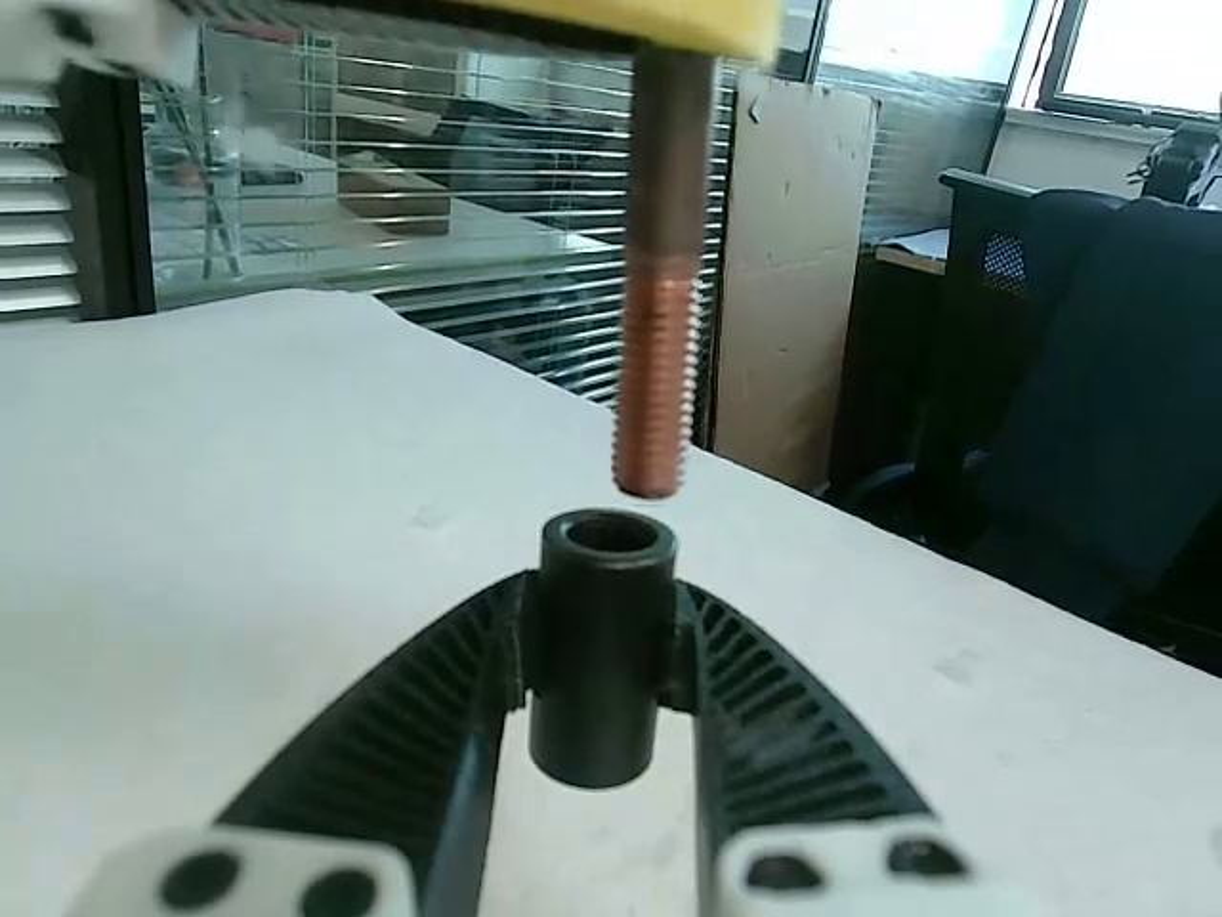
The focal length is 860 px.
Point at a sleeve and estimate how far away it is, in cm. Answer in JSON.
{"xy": [606, 640], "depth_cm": 12.6}
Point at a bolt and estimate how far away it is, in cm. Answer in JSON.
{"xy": [648, 287], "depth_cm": 10.8}
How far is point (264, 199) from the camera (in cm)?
73.0
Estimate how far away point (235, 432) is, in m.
0.47
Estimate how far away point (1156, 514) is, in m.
0.45
